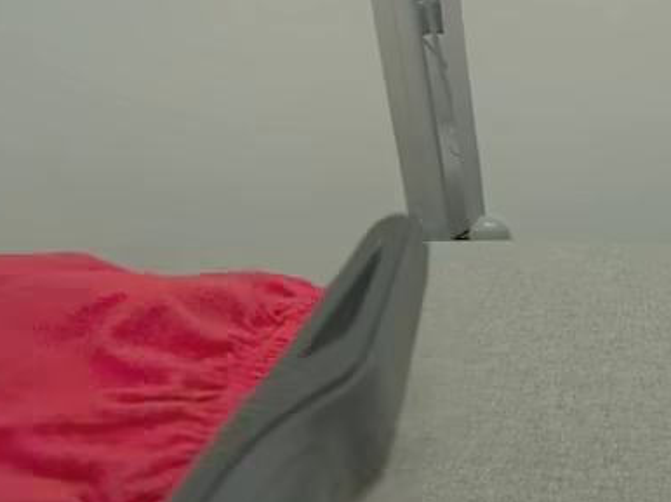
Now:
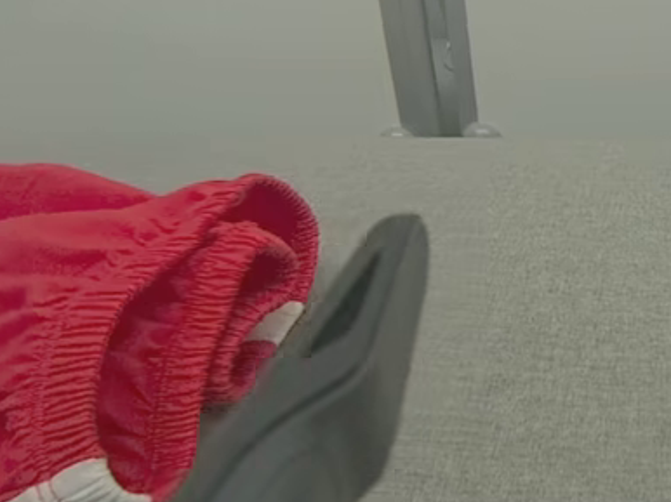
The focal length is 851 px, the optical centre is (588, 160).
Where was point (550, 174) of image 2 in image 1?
[556, 281]
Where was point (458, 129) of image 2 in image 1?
[466, 221]
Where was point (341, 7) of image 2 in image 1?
[352, 108]
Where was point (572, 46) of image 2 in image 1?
[577, 141]
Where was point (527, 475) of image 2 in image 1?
out of view
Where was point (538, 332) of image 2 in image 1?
[545, 450]
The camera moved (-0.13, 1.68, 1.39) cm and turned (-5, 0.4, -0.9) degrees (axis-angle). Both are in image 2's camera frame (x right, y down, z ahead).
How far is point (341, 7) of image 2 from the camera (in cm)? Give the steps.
Same point in image 1: (352, 108)
Lens distortion: small
With the camera's turn undone = (352, 108) rotated by (5, -0.4, 0.9) degrees = (345, 29)
Shift in y = 29 - 7 = 22 px
Pixels from centre = 29 - 160 = -131 px
Depth = (focal length × move down - pixels from centre × move ahead) / shift = (851 × 1.68 - (-131) × 1.39) / 22 = (1429.68 - (-182.09)) / 22 = 1611.77 / 22 = 73.3 cm
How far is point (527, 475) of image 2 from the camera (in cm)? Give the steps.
Same point in image 1: out of view, so can't triangulate
Depth by eye ≈ 24.3 cm
